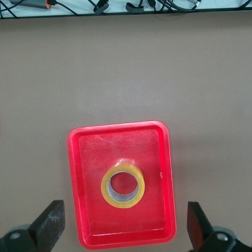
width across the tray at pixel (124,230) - 266 mm
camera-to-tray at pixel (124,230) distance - 591 mm
